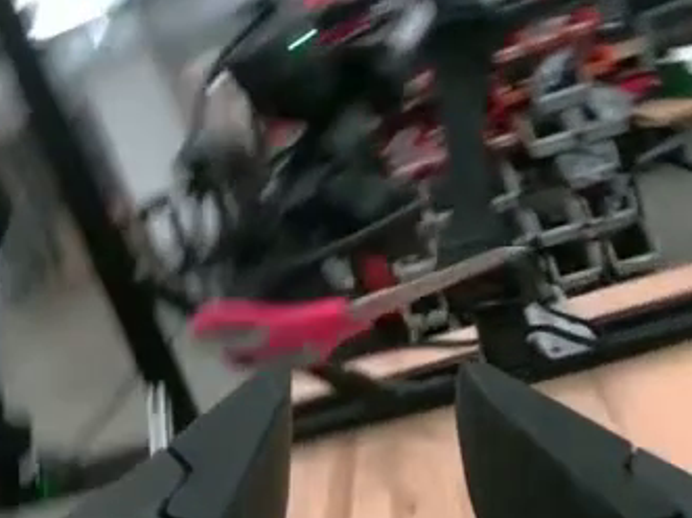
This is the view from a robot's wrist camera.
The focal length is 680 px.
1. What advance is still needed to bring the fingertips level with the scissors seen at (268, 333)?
260 mm
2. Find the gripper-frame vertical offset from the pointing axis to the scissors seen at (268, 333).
down by 113 mm
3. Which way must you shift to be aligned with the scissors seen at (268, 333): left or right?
left
